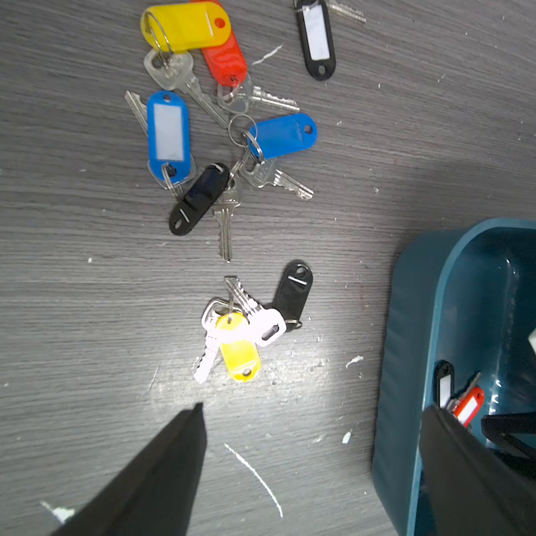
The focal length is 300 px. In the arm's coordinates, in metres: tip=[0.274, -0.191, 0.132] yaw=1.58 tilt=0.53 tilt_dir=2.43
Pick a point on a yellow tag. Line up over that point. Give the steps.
Yellow tag: at (196, 25)
Spot straight below the gripper: (244, 326)
Offset right in the picture ≈ -0.025 m
Offset up in the picture ≈ 0.168 m
Picture right, in the arm's axes = (cos(yaw), sin(yaw)) = (cos(1.58), sin(1.58)) = (-0.009, 1.000)
Picture up, in the arm's axes = (-sin(yaw), cos(yaw)) = (-1.000, -0.009)
Move = offset right × picture right + offset up × picture up = -0.025 × (-0.009, 1.000) + 0.168 × (-1.000, -0.009) = (-0.168, -0.027) m
New position = tip + move = (0.274, -0.191) + (-0.168, -0.027) = (0.106, -0.218) m
Distance to move = √((-0.168)² + (-0.027)²) = 0.170 m
Lined up already (within 0.02 m)? 0.170 ≥ 0.02, so no
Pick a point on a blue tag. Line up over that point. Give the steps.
Blue tag: at (166, 106)
Spot straight below the gripper: (244, 326)
Offset right in the picture ≈ -0.043 m
Offset up in the picture ≈ 0.126 m
Picture right, in the arm's axes = (cos(yaw), sin(yaw)) = (cos(1.58), sin(1.58)) = (-0.009, 1.000)
Picture up, in the arm's axes = (-sin(yaw), cos(yaw)) = (-1.000, -0.009)
Move = offset right × picture right + offset up × picture up = -0.043 × (-0.009, 1.000) + 0.126 × (-1.000, -0.009) = (-0.126, -0.044) m
New position = tip + move = (0.274, -0.191) + (-0.126, -0.044) = (0.148, -0.235) m
Distance to move = √((-0.126)² + (-0.044)²) = 0.133 m
Lined up already (within 0.02 m)? 0.133 ≥ 0.02, so no
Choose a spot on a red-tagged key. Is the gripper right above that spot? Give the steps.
Red-tagged key: at (226, 60)
Spot straight below the gripper: (244, 326)
Offset right in the picture ≈ -0.010 m
Offset up in the picture ≈ 0.155 m
Picture right, in the arm's axes = (cos(yaw), sin(yaw)) = (cos(1.58), sin(1.58)) = (-0.009, 1.000)
Picture up, in the arm's axes = (-sin(yaw), cos(yaw)) = (-1.000, -0.009)
Move = offset right × picture right + offset up × picture up = -0.010 × (-0.009, 1.000) + 0.155 × (-1.000, -0.009) = (-0.155, -0.011) m
New position = tip + move = (0.274, -0.191) + (-0.155, -0.011) = (0.119, -0.202) m
Distance to move = √((-0.155)² + (-0.011)²) = 0.155 m
Lined up (within 0.02 m)? 0.155 ≥ 0.02, so no
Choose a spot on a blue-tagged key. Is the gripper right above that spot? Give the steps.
Blue-tagged key: at (288, 132)
Spot straight below the gripper: (244, 326)
Offset right in the picture ≈ 0.031 m
Offset up in the picture ≈ 0.120 m
Picture right, in the arm's axes = (cos(yaw), sin(yaw)) = (cos(1.58), sin(1.58)) = (-0.009, 1.000)
Picture up, in the arm's axes = (-sin(yaw), cos(yaw)) = (-1.000, -0.009)
Move = offset right × picture right + offset up × picture up = 0.031 × (-0.009, 1.000) + 0.120 × (-1.000, -0.009) = (-0.120, 0.030) m
New position = tip + move = (0.274, -0.191) + (-0.120, 0.030) = (0.154, -0.161) m
Distance to move = √((-0.120)² + 0.030²) = 0.124 m
Lined up (within 0.02 m)? 0.124 ≥ 0.02, so no
